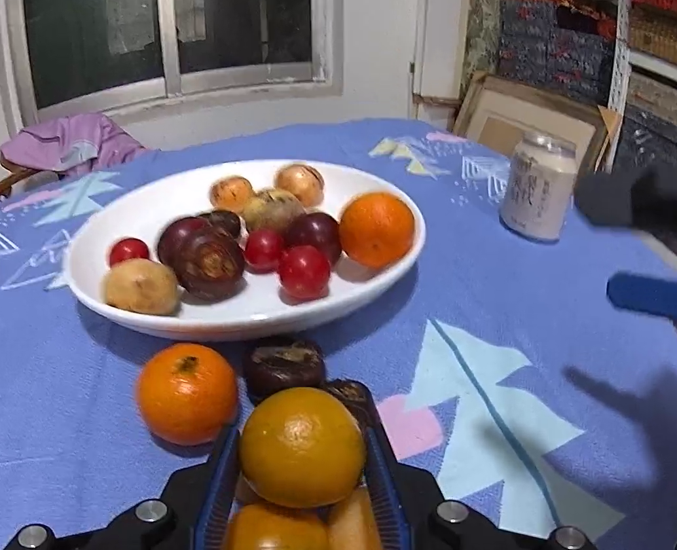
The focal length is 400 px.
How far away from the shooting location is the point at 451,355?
219 millimetres

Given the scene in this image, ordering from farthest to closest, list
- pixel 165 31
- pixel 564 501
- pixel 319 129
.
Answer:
pixel 165 31 → pixel 319 129 → pixel 564 501

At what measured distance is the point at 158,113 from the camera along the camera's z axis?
1.193m

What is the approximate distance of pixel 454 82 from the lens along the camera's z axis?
4.822 ft

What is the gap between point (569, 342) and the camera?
0.764 ft

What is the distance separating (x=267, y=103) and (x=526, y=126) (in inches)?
34.93

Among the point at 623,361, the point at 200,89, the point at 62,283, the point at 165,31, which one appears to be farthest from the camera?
the point at 200,89

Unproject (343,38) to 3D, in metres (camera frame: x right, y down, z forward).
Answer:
(0.037, -0.857, 1.277)

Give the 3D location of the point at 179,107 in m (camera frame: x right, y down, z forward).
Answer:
(-0.518, -0.587, 1.211)

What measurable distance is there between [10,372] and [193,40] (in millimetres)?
1378

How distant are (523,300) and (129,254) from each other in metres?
0.273

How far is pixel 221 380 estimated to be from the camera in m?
0.156

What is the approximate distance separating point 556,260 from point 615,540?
9.89 inches

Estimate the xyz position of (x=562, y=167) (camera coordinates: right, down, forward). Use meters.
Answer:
(0.198, -0.101, 0.310)

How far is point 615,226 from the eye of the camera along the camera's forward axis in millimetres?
94

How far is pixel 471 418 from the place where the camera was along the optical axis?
0.596 ft

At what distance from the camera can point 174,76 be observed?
121.0cm

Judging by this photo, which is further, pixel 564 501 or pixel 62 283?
pixel 62 283

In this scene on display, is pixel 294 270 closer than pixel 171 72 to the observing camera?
Yes

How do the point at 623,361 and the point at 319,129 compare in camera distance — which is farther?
the point at 319,129

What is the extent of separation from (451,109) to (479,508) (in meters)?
1.659

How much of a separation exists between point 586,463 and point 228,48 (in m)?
1.522

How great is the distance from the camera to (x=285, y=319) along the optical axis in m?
0.181
